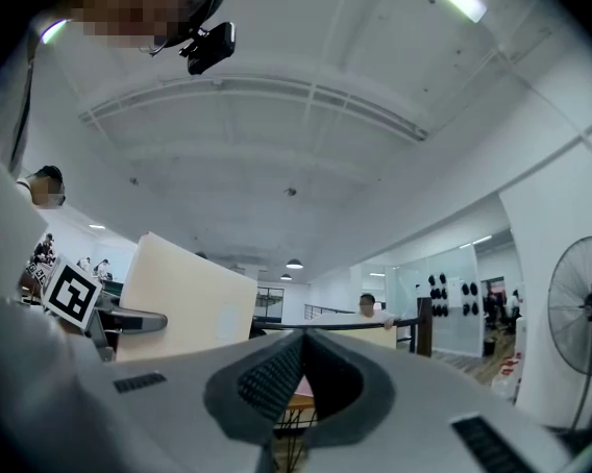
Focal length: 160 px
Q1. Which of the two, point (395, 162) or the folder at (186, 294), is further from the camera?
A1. point (395, 162)

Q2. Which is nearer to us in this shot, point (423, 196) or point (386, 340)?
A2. point (386, 340)

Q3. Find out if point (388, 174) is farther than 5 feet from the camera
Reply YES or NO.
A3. YES

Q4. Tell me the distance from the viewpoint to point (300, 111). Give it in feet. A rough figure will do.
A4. about 6 feet

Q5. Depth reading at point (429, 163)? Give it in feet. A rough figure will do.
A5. about 5 feet

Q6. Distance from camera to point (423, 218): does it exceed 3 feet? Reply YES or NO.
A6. YES

